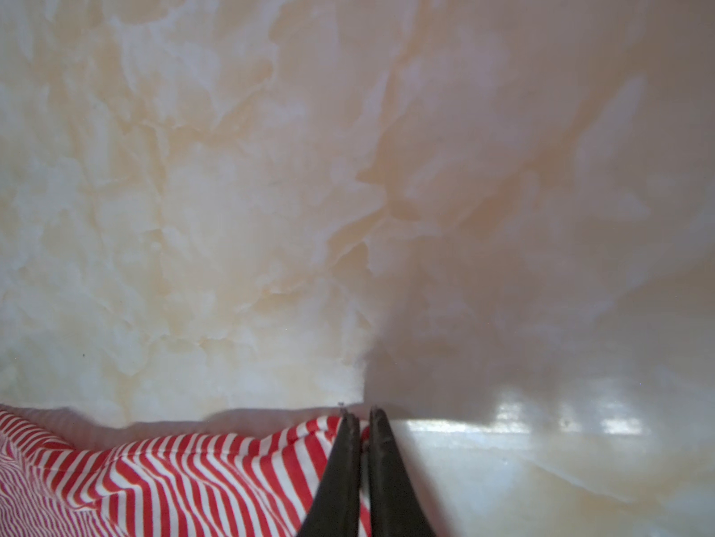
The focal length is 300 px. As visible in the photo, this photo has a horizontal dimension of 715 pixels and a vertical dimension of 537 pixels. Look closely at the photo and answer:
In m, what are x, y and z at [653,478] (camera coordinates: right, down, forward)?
(0.076, 0.050, 0.077)

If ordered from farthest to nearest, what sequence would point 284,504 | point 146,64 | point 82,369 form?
point 82,369 > point 284,504 > point 146,64

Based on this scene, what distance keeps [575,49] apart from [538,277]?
0.047 m

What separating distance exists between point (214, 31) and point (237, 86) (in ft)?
0.052

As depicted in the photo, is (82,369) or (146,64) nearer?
(146,64)

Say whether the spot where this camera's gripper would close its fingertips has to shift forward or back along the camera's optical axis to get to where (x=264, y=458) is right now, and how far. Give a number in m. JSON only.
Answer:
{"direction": "forward", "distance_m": 0.026}

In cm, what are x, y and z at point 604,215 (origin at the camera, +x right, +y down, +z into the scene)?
(5.5, -1.1, 6.5)

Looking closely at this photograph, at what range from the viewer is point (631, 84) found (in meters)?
0.058

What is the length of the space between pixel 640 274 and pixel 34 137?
22.0 cm

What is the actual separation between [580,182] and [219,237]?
4.24 inches

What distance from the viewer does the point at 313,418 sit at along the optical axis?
0.115m

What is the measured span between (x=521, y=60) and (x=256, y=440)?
0.149 m

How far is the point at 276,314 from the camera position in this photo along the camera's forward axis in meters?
0.108

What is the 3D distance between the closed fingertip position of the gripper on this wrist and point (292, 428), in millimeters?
36

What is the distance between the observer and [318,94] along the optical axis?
3.18 inches

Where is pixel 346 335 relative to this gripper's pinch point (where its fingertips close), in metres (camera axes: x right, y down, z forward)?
(-0.005, -0.026, 0.003)

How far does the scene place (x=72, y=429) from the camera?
0.632ft

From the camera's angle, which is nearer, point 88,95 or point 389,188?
point 389,188

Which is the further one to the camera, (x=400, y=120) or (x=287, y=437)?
(x=287, y=437)

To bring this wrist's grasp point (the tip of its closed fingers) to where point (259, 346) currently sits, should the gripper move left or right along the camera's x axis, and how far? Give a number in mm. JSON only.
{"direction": "left", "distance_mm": 38}

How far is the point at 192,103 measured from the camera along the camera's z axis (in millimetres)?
96

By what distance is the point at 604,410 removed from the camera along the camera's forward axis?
7.7cm

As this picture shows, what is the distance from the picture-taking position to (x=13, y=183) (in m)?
0.145

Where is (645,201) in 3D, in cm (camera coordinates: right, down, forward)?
(6.2, -1.3, 6.2)

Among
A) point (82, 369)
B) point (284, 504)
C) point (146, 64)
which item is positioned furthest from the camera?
point (82, 369)

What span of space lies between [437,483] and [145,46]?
16.6cm

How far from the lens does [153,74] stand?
9.9 cm
